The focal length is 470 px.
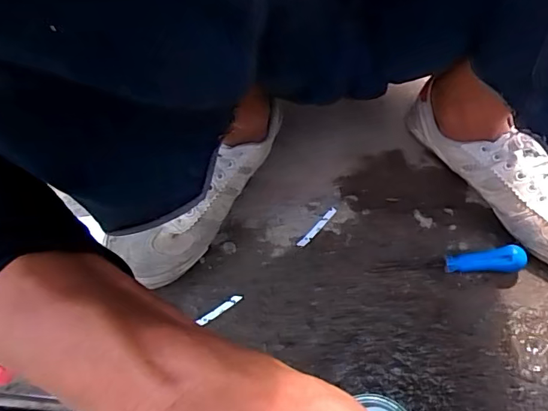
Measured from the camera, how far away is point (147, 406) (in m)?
0.137

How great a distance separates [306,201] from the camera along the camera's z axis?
51.9 centimetres

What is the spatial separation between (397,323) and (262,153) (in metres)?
0.224

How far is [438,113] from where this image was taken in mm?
484

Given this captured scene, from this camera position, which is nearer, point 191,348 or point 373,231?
point 191,348

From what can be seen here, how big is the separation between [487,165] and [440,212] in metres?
0.071

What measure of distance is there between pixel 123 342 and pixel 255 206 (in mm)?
376

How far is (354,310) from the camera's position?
44.8 cm

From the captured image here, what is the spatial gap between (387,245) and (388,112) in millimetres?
178

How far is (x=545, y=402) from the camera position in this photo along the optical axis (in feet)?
1.260

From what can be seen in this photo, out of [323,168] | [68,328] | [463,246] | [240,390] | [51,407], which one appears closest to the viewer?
[240,390]

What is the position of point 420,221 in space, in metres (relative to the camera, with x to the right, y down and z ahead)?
(0.155, 0.017, 0.488)

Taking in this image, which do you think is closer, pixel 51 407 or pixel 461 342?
pixel 51 407

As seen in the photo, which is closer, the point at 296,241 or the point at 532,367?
the point at 532,367

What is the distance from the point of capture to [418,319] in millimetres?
436

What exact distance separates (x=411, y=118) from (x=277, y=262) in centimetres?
23.3

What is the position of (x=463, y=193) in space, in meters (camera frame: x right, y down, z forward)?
(0.211, -0.014, 0.511)

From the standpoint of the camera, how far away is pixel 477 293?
440 mm

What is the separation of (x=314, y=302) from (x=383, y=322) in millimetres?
69

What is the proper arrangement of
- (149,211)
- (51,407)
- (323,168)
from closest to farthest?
(149,211), (51,407), (323,168)

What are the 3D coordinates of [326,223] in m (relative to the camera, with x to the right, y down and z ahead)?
(0.056, 0.019, 0.497)

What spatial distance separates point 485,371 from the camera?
406mm

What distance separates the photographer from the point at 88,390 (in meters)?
0.146
